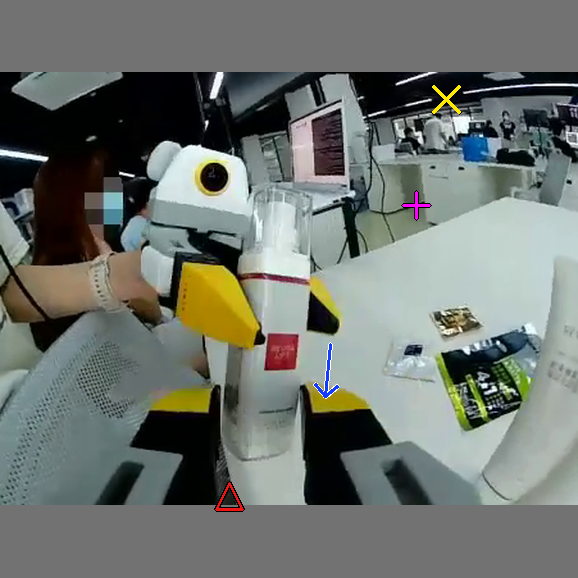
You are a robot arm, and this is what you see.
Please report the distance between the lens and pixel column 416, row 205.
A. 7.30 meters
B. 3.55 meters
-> B
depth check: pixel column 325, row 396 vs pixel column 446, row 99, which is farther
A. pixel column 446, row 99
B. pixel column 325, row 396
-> A
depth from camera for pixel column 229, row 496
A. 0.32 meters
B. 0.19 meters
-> B
